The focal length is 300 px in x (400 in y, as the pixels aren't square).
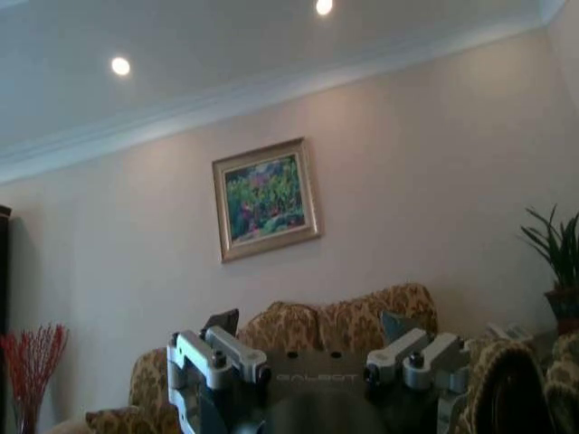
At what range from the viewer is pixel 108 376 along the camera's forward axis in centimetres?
224.0

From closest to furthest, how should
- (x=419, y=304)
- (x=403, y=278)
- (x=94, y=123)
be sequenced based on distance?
(x=419, y=304) < (x=403, y=278) < (x=94, y=123)

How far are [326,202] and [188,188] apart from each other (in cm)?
115.1

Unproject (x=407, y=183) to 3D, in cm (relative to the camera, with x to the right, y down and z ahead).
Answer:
(91.8, -24.5, 234.1)

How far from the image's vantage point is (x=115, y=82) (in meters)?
2.272

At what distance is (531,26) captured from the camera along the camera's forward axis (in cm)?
250.5

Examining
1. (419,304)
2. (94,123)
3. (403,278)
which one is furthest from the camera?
(94,123)

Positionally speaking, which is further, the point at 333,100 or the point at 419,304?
the point at 333,100

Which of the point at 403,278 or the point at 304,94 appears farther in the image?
the point at 304,94

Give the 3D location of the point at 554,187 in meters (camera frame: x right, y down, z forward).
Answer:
(2.013, -0.211, 2.241)

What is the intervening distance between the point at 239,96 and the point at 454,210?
1894mm

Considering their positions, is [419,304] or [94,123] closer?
[419,304]

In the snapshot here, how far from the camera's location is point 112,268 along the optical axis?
2395 millimetres

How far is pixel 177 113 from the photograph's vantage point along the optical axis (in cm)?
255.2

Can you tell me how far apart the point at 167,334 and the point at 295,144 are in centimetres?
151.7

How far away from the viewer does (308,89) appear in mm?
2550

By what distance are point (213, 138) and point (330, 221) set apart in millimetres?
1140

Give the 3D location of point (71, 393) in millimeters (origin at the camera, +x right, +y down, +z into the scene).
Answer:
(-1702, 979, 2242)

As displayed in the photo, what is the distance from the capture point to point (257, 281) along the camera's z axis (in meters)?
2.294

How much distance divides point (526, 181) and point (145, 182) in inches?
121.85

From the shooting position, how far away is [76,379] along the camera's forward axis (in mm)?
2258

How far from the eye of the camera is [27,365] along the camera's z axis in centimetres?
213.3

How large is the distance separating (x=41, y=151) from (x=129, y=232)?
103.4 centimetres
